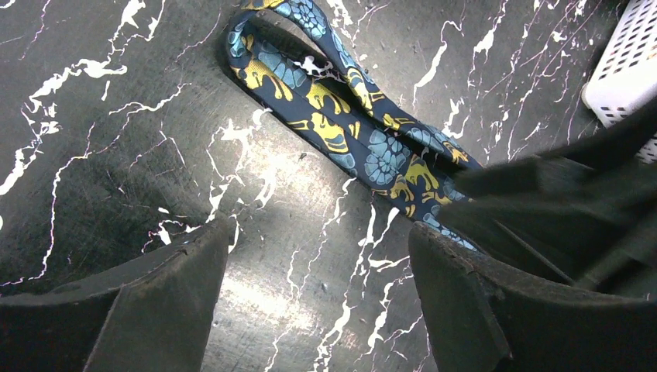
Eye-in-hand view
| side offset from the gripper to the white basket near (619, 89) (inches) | right 11.0 |
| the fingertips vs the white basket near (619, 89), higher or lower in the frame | lower |
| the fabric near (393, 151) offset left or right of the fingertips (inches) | right 2.2 |
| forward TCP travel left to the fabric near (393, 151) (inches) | 4.0 |
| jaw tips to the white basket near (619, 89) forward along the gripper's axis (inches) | 7.4 |
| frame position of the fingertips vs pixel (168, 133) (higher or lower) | lower |
